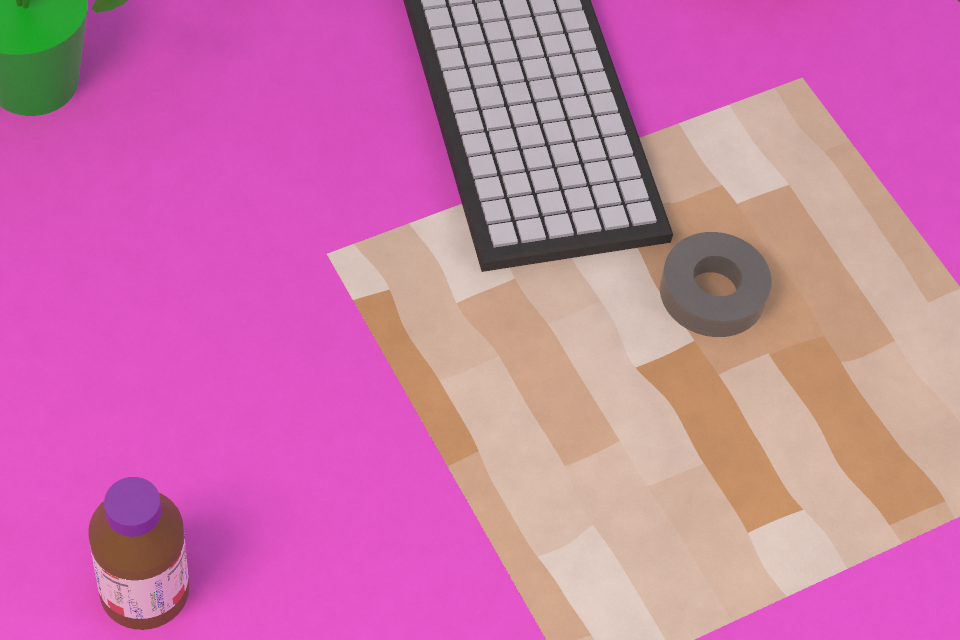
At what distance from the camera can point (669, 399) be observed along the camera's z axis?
1299mm

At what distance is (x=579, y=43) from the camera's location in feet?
4.709

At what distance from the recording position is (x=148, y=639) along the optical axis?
118.3cm

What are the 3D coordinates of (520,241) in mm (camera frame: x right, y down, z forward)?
(26, -51, 1341)

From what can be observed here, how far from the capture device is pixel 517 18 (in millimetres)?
1448

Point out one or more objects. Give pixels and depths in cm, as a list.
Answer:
- bottle (139, 555): 112.0 cm

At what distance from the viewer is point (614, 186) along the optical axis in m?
1.368

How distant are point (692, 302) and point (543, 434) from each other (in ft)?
0.439

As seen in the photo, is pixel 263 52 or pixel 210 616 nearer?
pixel 210 616

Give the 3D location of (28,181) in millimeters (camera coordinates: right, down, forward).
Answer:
(-299, -92, 1356)

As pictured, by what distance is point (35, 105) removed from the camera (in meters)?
1.374

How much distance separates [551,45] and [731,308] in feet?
0.801

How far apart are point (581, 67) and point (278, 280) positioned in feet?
0.881

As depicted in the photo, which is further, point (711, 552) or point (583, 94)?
point (583, 94)

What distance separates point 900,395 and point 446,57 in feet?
1.269

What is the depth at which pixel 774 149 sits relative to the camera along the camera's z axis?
4.652 feet

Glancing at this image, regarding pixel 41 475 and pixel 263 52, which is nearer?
pixel 41 475

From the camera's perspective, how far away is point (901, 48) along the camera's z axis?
147.9 centimetres
